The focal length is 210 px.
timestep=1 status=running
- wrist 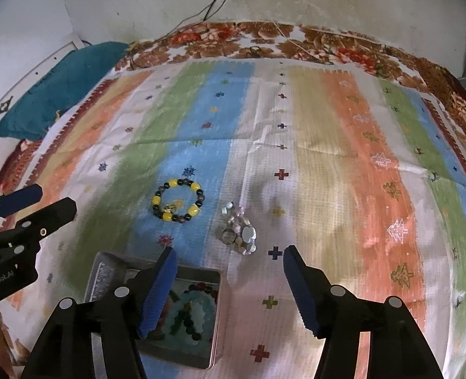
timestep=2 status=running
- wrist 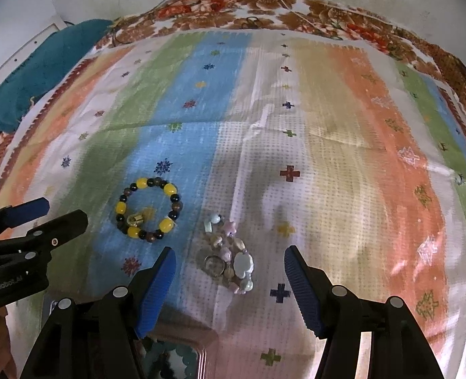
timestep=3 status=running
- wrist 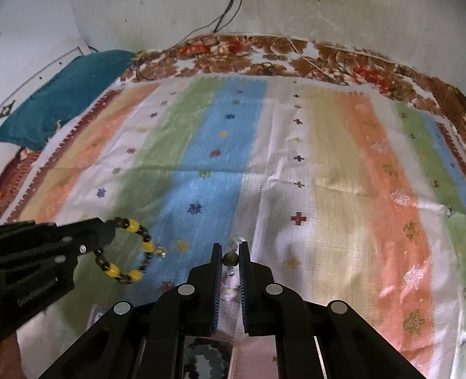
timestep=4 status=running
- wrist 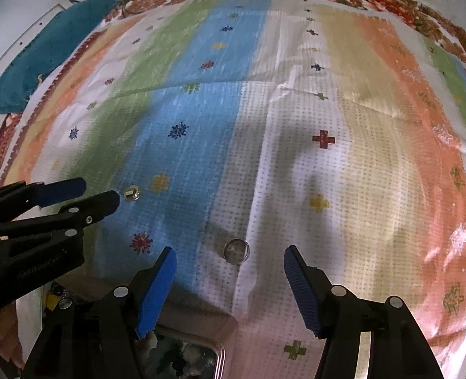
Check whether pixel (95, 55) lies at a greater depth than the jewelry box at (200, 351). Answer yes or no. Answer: Yes.
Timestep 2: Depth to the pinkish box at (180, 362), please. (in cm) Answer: Depth: 12.5 cm.
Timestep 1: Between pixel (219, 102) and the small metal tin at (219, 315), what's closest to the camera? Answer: Pretty sure it's the small metal tin at (219, 315).
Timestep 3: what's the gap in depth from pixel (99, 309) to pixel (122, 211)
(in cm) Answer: My estimate is 15.1 cm.
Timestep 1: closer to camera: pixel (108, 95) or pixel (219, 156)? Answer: pixel (219, 156)
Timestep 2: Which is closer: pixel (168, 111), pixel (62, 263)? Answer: Pixel (62, 263) is nearer.
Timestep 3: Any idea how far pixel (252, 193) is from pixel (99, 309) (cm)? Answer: Roughly 24.2 cm in a straight line.
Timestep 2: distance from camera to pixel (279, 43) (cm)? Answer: Close to 38.7 cm.
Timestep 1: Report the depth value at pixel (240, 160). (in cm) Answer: The depth is 32.0 cm.
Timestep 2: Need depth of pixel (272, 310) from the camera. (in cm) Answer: Approximately 14.7 cm.
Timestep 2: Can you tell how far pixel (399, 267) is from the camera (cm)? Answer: I'd say 15.4 cm.
